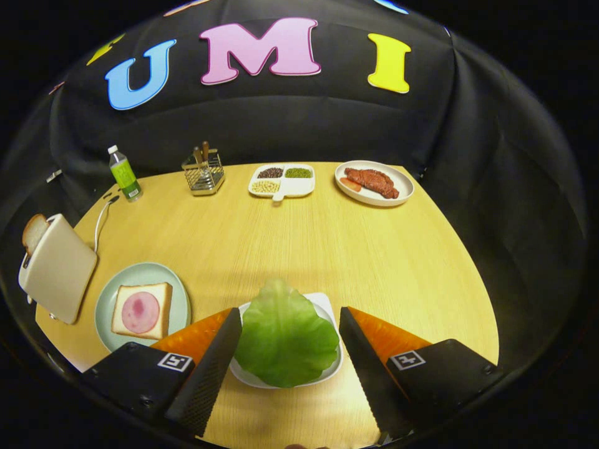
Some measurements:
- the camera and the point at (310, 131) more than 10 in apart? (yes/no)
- yes
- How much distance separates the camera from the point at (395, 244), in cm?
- Estimated at 33 cm.
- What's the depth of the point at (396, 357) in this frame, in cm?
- It's 6 cm away.
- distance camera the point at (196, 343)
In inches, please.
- It's about 3 in away.
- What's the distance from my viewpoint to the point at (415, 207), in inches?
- 16 in, roughly.
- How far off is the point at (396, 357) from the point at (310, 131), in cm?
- I get 67 cm.
